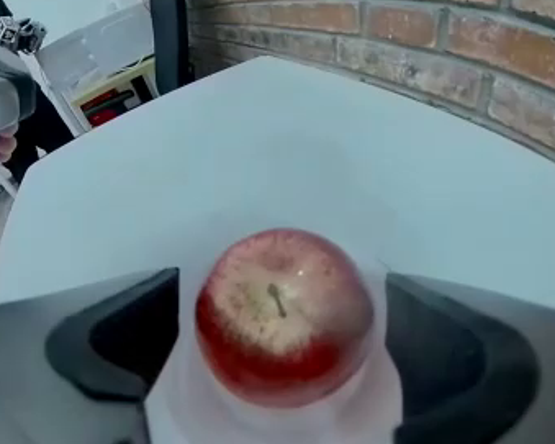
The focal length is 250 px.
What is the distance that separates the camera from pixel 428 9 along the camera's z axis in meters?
0.18

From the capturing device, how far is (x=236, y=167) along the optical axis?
0.881 ft

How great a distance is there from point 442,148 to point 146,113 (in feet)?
1.60

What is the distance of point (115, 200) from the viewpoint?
0.886 feet

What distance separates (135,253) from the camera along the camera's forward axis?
0.725 feet

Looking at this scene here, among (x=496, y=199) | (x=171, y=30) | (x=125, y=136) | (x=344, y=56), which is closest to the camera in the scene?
(x=496, y=199)

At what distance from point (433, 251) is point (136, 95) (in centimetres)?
136.9

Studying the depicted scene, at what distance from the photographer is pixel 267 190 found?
0.24 m

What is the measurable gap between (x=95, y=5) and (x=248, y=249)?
2563 mm

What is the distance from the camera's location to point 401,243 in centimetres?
18.4

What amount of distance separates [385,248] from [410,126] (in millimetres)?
166

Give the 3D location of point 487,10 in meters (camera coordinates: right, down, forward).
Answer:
(0.209, -0.190, 0.136)

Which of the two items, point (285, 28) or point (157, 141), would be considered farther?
point (285, 28)

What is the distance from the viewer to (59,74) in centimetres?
78.5

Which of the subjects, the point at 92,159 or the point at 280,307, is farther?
the point at 92,159

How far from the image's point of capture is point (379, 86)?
315mm

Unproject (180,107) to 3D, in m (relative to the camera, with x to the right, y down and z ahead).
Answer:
(-0.179, -0.202, 0.397)
